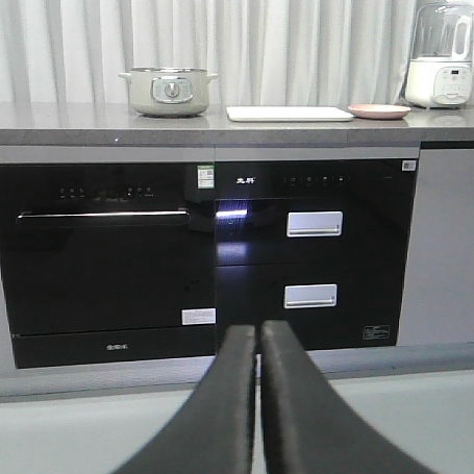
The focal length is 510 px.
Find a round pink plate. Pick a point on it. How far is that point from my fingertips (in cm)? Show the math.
Where the fingertips would meet: pixel (256, 356), depth ≈ 12.0 cm
Round pink plate: pixel (379, 111), depth ≈ 156.8 cm
Forward = object depth − fingertip depth = 156.8 − 12.0 = 144.8 cm
Right of the fingertips ≈ 37.8 cm
Down from the fingertips ≈ -38.2 cm
Straight-line distance = √(forward² + right² + down²) = √(144.8² + 37.8² + (-38.2)²) = 154.5 cm
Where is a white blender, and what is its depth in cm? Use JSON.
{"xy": [440, 57], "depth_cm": 187.5}
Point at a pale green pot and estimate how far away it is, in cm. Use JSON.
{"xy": [169, 90], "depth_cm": 149.9}
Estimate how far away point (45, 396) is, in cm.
158.7
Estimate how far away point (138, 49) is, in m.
1.866
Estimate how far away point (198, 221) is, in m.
1.460
